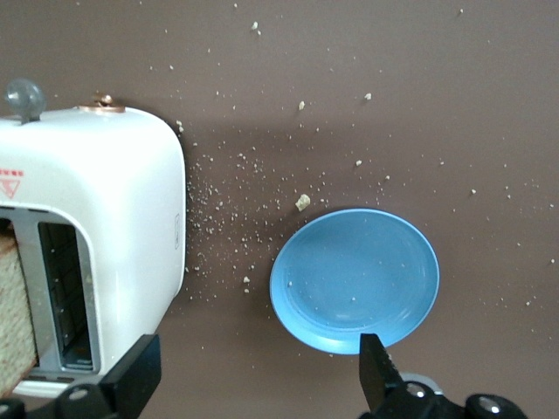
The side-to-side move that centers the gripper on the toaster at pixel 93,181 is 4 inches left.
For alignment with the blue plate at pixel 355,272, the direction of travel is right.
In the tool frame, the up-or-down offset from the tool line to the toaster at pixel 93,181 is 3 inches up.
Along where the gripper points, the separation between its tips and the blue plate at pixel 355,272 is 10 inches.
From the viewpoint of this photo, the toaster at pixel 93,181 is 8 inches away.
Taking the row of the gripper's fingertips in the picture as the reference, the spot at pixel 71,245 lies above it.
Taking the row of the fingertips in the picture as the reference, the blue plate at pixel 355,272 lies above it.
